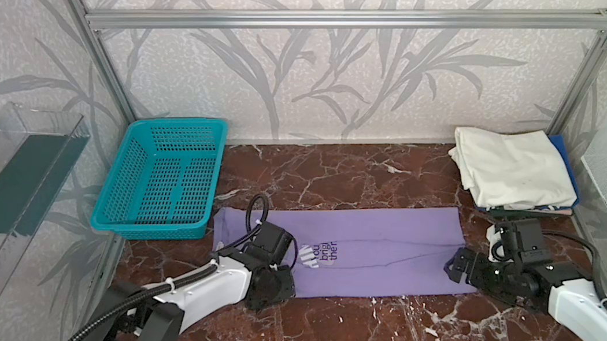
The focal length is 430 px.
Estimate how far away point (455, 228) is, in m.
1.05
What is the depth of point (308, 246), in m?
1.02
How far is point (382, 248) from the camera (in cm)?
102.4
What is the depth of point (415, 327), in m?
0.89
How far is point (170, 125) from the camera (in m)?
1.16
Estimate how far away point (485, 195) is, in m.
1.01
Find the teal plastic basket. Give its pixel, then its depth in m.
(163, 183), 1.143 m
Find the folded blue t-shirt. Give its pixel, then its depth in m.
(558, 139), 1.212 m
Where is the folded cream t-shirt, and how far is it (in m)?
(523, 169), 1.061 m
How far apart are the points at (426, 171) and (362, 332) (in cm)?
49.5
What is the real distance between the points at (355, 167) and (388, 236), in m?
0.24
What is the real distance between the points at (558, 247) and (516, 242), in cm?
39.9
